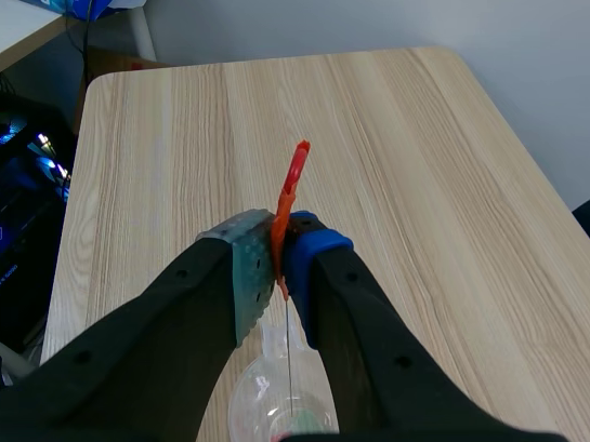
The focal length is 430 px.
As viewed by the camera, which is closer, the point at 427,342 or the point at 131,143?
the point at 427,342

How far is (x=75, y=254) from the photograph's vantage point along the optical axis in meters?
0.465

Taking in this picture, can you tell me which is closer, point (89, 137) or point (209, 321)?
point (209, 321)

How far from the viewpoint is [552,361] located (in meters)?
0.393

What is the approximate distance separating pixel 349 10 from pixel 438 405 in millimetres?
764

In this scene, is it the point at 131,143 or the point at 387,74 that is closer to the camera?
the point at 131,143

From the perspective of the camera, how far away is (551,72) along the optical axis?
2.158 feet

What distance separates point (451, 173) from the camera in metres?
0.536

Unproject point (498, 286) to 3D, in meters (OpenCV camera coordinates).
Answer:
(0.218, 0.071, 0.441)

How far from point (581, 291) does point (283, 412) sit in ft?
1.112

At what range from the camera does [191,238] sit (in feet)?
1.565

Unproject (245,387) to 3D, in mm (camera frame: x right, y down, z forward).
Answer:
(-41, 138, 355)

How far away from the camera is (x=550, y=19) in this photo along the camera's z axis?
0.606 m

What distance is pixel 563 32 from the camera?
2.001 feet

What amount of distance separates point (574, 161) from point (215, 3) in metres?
0.723

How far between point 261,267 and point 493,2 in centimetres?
68.9

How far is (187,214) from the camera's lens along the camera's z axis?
0.497 metres

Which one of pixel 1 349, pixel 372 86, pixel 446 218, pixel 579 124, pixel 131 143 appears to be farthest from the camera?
pixel 1 349

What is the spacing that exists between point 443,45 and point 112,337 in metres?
0.767

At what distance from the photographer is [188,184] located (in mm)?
524

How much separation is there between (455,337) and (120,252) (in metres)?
0.359

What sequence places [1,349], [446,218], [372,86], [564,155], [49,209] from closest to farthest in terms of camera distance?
[446,218] → [372,86] → [564,155] → [1,349] → [49,209]

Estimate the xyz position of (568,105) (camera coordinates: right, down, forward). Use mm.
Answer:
(463, -196, 681)
